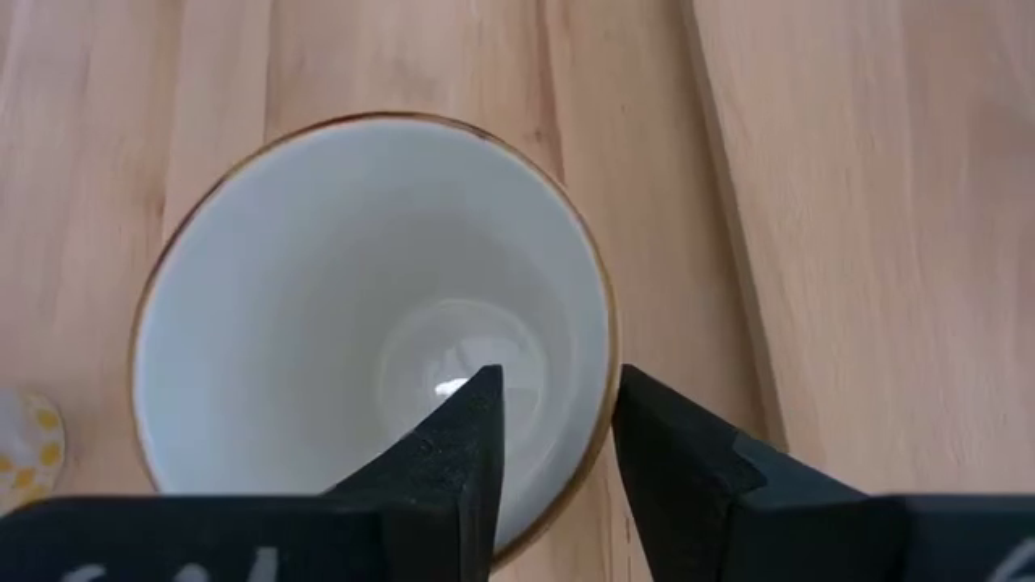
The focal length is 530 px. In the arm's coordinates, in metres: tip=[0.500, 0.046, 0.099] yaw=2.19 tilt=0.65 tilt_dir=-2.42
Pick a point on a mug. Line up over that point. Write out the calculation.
Mug: pixel (379, 264)
Spot straight below the gripper: (561, 415)
Gap right in the image ≈ -0.047 m
Gap up in the image ≈ 0.032 m
Image right, in the arm's axes = (cos(yaw), sin(yaw)) = (cos(2.19), sin(2.19)) = (-0.580, 0.814)
Image up, in the arm's axes = (-sin(yaw), cos(yaw)) = (-0.814, -0.580)
Move = gap right × image right + gap up × image up = -0.047 × (-0.580, 0.814) + 0.032 × (-0.814, -0.580) = (0.001, -0.057) m
Target = tip + move = (0.500, 0.046) + (0.001, -0.057) = (0.501, -0.011) m
Length of the move = √(0.001² + (-0.057)²) = 0.057 m
Lined up to begin with (within 0.02 m)? 0.057 ≥ 0.02, so no
